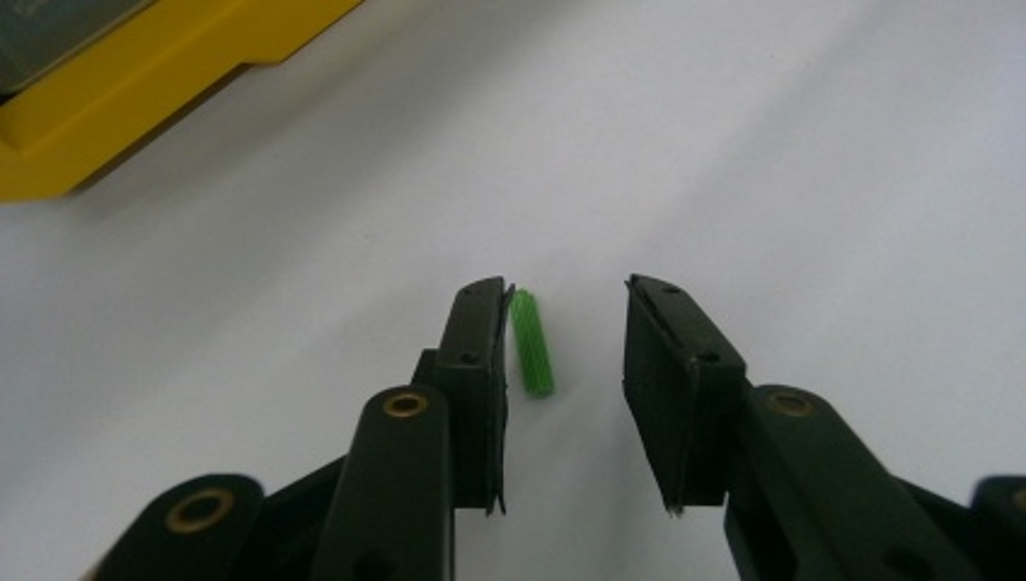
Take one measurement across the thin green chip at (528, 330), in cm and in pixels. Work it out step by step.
True size ≈ 2.6 cm
Opposite edges: (520, 292), (542, 396)
Size in the image = √((542 − 520)² + (396 − 292)²) = 106 px
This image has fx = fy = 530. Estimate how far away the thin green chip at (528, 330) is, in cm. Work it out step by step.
Depth = focal length × true size / size in the image = 530 × 2.6 / 106 = 13.0 cm
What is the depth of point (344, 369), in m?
0.128
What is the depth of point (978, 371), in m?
0.126
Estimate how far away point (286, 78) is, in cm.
15.4
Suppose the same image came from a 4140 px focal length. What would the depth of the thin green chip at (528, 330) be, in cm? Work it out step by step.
Depth = focal length × true size / size in the image = 4140 × 2.6 / 106 = 101.5 cm
